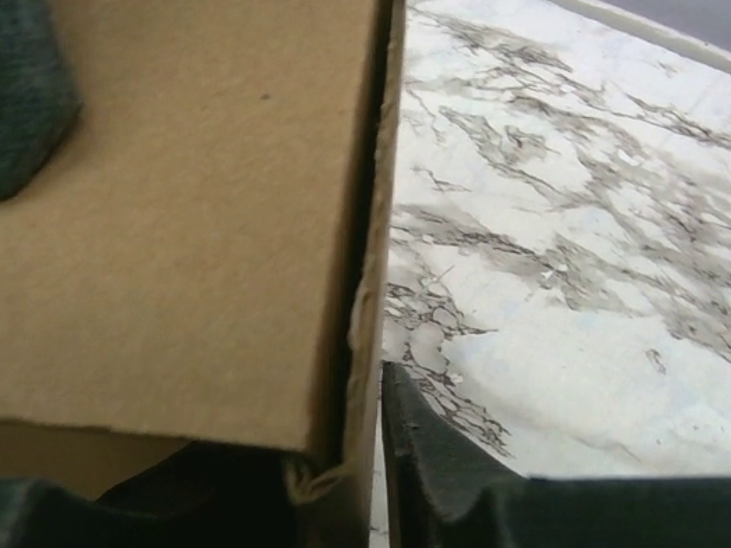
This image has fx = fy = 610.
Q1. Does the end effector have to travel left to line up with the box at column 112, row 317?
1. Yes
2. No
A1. 1. Yes

